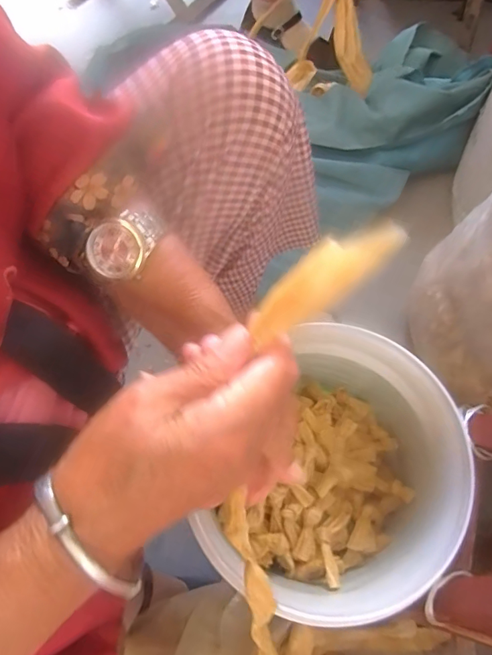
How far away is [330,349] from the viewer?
503mm

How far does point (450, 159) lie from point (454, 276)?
0.387 m

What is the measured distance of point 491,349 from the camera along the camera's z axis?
1.553 ft

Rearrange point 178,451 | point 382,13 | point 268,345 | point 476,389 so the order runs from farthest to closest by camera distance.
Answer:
point 382,13, point 476,389, point 268,345, point 178,451

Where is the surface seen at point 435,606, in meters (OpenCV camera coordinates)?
(0.168, 0.248, 0.395)

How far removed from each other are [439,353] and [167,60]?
0.461m

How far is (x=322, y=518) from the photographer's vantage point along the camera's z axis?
482mm

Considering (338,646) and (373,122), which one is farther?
(373,122)

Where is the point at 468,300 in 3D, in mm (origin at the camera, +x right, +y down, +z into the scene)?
(252, -31, 502)

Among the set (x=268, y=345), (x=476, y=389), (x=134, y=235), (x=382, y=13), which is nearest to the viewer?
(x=268, y=345)

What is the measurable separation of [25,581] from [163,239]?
194 millimetres

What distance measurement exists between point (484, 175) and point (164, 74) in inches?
24.35

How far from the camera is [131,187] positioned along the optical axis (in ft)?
0.917

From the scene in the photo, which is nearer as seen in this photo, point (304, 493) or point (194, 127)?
point (194, 127)

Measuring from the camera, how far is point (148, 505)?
176 millimetres

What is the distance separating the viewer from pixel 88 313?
0.302 metres

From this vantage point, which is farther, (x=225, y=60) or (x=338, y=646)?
(x=338, y=646)

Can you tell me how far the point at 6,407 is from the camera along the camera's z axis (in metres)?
0.240

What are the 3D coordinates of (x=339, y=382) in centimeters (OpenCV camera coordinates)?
(12.2, 7.1, 58.0)

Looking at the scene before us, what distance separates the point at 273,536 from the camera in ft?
1.571

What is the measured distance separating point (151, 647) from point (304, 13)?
1.057 metres

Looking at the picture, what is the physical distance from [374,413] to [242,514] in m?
0.331

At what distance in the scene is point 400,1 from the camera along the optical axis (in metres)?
1.027
